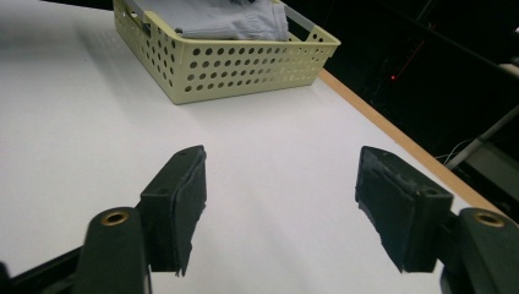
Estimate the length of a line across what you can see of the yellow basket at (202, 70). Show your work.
Physical size ≈ 29.2 cm
Edge pixels: (133, 51), (327, 58)
Size in the image = √((327 - 133)² + (58 - 51)²) = 194 px
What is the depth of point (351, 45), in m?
1.64
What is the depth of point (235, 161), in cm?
27.6
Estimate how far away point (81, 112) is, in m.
0.25
